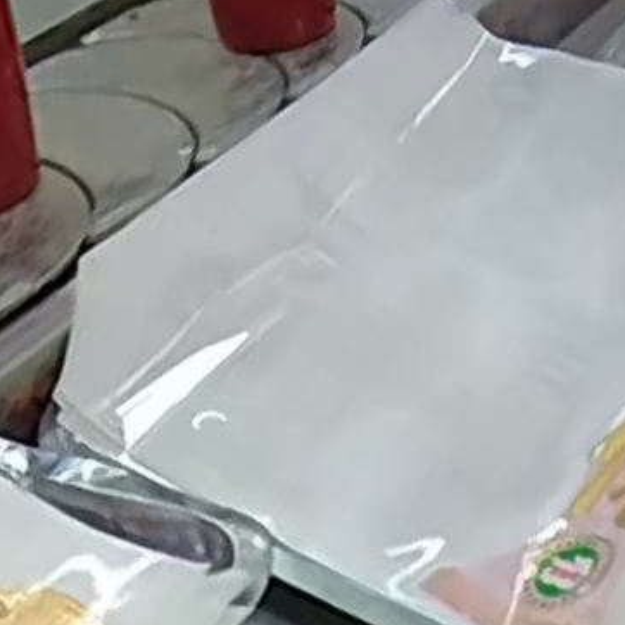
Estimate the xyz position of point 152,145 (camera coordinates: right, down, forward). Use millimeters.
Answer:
(-86, -90, 703)

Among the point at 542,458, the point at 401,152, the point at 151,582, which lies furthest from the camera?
the point at 401,152

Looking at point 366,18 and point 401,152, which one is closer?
point 401,152

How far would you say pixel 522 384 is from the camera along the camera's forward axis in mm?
544

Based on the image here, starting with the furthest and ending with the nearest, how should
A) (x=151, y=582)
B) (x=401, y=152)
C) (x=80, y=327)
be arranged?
(x=401, y=152), (x=80, y=327), (x=151, y=582)

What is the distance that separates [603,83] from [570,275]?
15.3 cm

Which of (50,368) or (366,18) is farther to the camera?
(366,18)

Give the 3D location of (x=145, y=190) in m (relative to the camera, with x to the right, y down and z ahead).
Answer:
(-0.084, -0.061, 0.660)

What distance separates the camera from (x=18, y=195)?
0.671m

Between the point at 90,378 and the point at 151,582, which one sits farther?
the point at 90,378

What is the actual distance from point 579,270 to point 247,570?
10.36 inches

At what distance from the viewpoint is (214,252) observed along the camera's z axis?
60.8 cm

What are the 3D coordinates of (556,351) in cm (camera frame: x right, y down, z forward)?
(10.3, 1.6, 55.7)

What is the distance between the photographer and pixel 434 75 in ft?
2.353

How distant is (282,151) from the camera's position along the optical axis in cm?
65.1

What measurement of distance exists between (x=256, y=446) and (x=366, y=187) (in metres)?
0.169

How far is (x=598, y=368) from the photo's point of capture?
54.5 cm

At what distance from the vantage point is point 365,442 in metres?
0.537

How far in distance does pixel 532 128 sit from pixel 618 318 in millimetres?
144

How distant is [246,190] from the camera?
2.073 feet

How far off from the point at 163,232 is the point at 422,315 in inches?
4.88

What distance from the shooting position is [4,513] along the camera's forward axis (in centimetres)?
45.0

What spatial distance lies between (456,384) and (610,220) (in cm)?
12.9
